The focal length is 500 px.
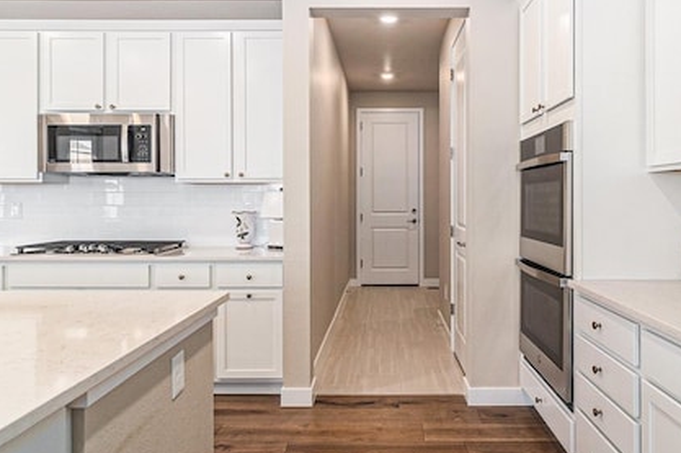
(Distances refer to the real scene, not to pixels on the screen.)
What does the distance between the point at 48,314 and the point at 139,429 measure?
1.46 feet

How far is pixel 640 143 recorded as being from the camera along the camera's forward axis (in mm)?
2024

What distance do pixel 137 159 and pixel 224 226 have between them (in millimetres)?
734

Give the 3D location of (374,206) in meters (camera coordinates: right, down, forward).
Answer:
(0.50, -0.28, 6.99)

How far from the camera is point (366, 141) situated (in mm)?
6922

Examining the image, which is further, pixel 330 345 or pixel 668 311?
pixel 330 345

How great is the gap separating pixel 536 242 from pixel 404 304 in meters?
3.42

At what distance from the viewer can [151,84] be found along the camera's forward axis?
11.3ft

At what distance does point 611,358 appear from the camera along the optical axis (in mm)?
1701

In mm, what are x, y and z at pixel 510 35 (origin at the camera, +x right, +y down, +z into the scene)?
(1007, -1129, 2843)

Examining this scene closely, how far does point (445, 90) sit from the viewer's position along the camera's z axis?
14.7 feet

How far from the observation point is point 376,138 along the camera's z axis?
6.91m

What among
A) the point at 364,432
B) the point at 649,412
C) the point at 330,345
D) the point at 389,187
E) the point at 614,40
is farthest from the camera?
the point at 389,187

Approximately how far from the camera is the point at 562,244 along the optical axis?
2123 mm

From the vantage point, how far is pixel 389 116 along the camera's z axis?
688 centimetres

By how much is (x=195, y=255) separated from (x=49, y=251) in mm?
977

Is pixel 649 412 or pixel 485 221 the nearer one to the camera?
pixel 649 412

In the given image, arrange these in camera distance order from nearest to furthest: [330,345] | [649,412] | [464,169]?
[649,412], [464,169], [330,345]

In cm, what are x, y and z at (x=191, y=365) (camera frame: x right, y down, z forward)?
(-47, 44, 168)

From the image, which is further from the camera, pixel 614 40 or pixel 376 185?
pixel 376 185

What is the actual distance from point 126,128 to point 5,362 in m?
2.64

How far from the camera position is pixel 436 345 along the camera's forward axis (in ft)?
13.6

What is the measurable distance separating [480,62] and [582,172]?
3.70ft
